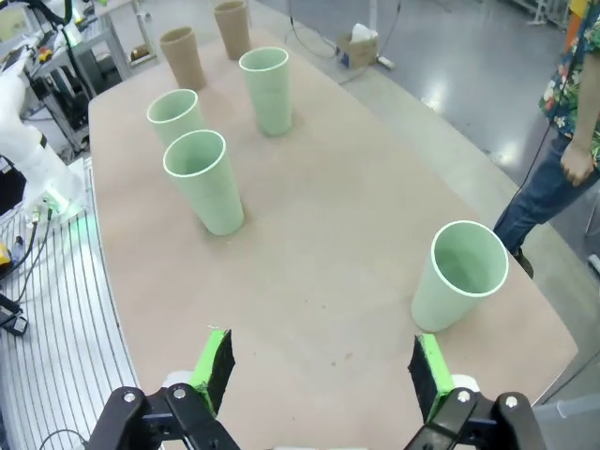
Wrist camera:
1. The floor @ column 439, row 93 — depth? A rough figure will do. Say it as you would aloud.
two hundred nine centimetres
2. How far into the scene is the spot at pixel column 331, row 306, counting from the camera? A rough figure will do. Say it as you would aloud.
forty-six centimetres
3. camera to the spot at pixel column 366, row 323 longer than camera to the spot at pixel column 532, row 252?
no
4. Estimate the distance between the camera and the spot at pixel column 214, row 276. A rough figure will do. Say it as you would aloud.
fifty centimetres
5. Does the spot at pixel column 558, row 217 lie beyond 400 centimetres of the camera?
no
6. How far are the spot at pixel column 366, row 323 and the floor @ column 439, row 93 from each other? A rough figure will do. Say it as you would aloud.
two hundred nineteen centimetres
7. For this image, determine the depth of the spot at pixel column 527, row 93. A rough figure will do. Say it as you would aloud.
two hundred eight centimetres
